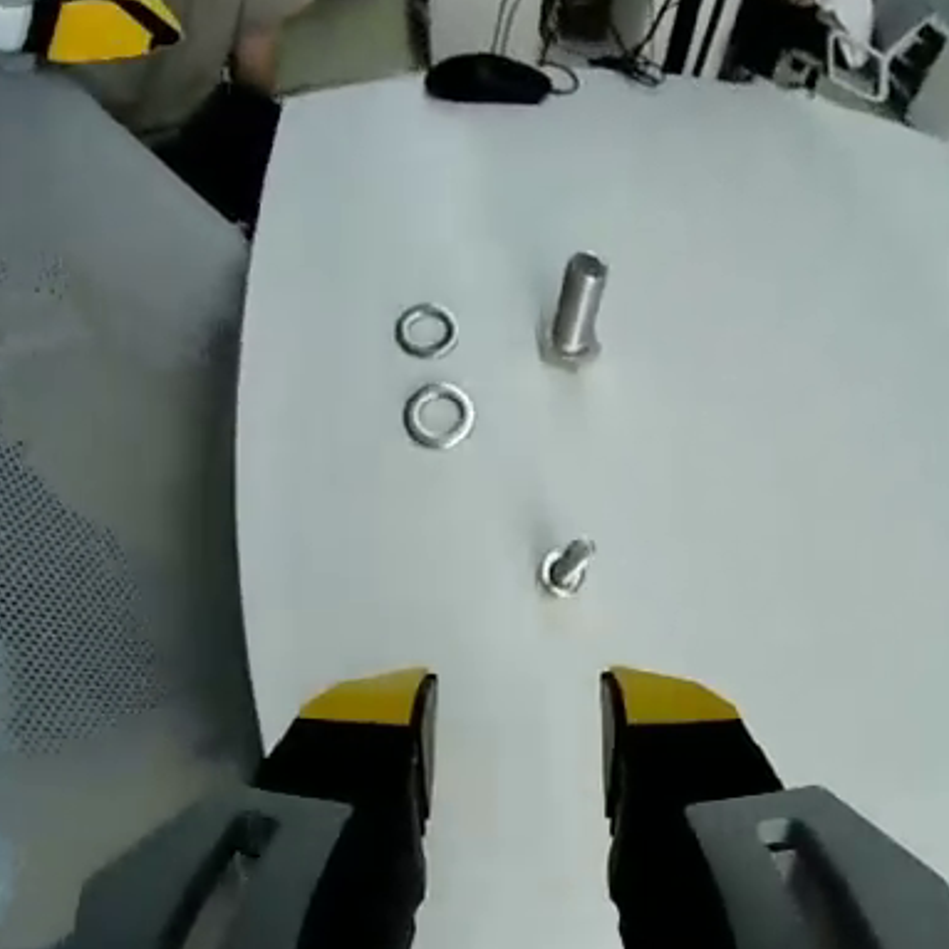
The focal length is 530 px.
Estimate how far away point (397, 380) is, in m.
0.275
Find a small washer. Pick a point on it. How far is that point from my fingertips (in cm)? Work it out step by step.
Where the fingertips would meet: pixel (538, 656), depth ≈ 12.8 cm
Small washer: pixel (422, 434), depth ≈ 26.0 cm
Forward = object depth - fingertip depth = 26.0 - 12.8 = 13.2 cm
Right of the fingertips ≈ -4.7 cm
Down from the fingertips ≈ -5.9 cm
Straight-line distance = √(forward² + right² + down²) = √(13.2² + (-4.7)² + (-5.9)²) = 15.2 cm
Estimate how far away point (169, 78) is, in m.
0.503
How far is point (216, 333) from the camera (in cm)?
29.7
